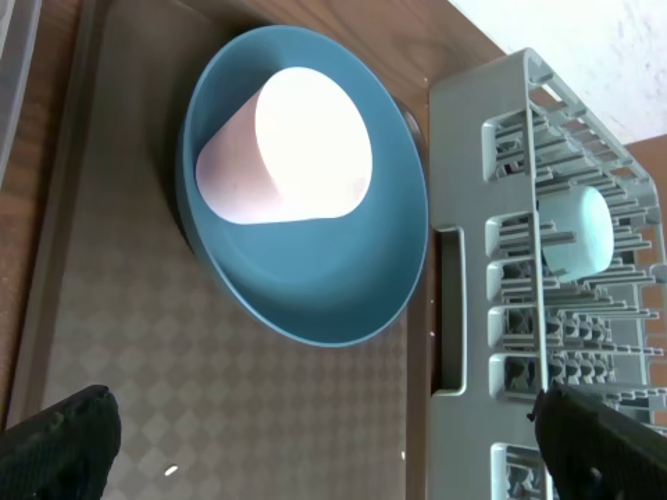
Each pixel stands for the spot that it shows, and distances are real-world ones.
(1) Tell me the distance between pixel <385, 461> and pixel <6, 209>.
Solution: ~309 mm
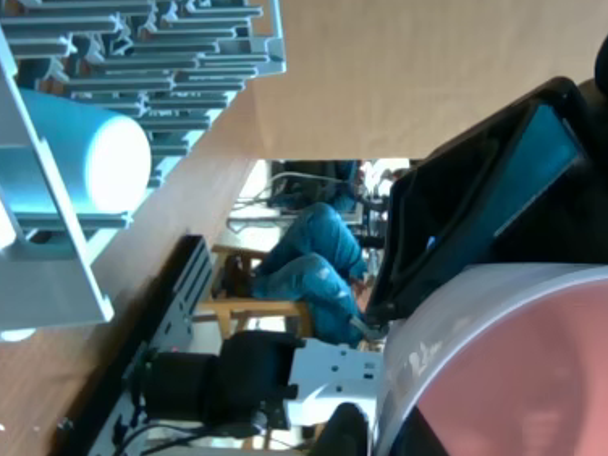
(2) Tell me the distance between pixel <506, 26> and pixel <248, 109>.
Solution: ~428 mm
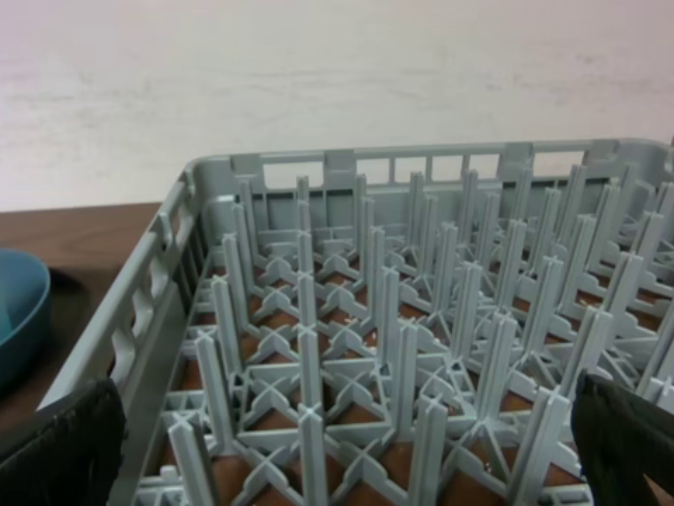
(3) Tell me the distance between pixel <164, 152> and pixel <6, 392>.
Solution: ~342 mm
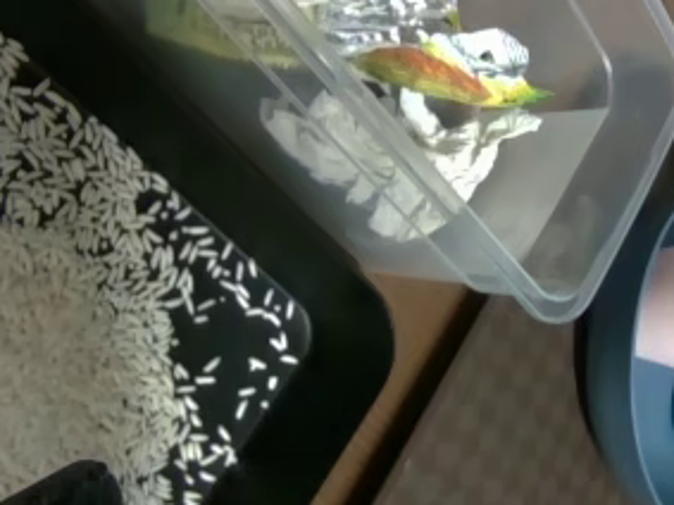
(4) Tell me the distance between pixel <453, 203> and pixel <265, 477>.
Solution: ~126 mm
